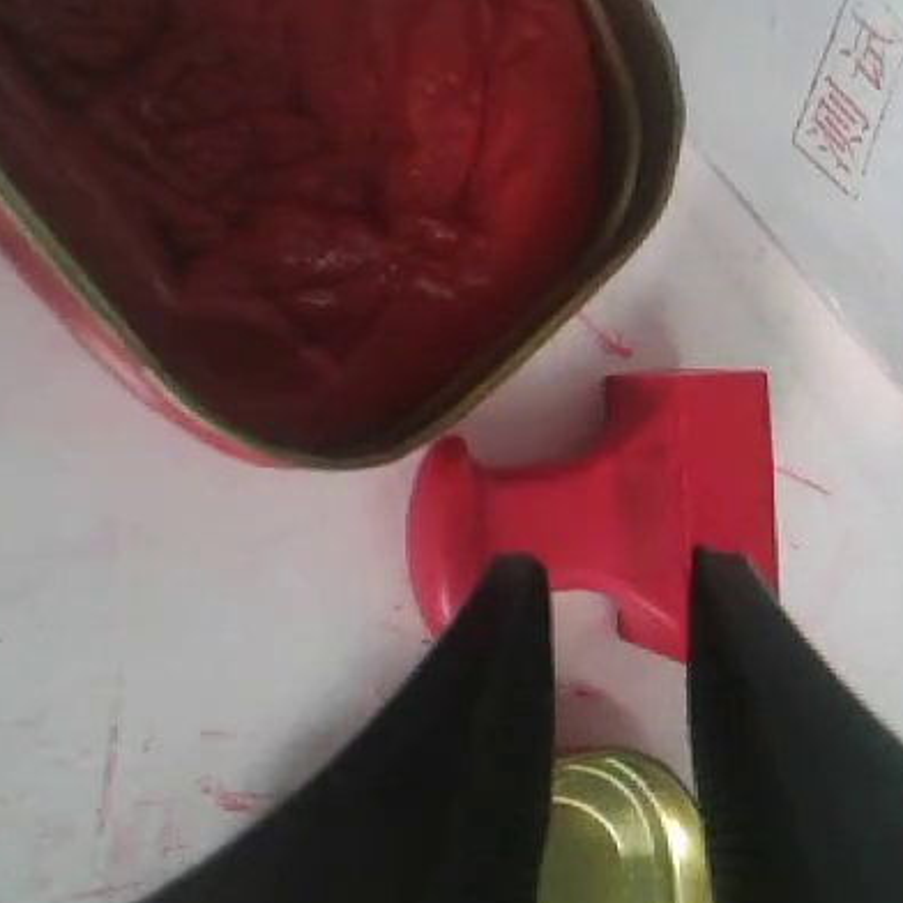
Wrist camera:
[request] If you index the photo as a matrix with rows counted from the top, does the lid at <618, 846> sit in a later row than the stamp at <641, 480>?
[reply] yes
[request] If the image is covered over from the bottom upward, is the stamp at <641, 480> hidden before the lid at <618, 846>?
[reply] no
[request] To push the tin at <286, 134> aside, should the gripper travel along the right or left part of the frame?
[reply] left
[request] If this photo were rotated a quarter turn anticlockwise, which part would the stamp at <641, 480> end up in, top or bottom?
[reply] top
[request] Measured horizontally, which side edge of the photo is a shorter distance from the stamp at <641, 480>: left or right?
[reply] right
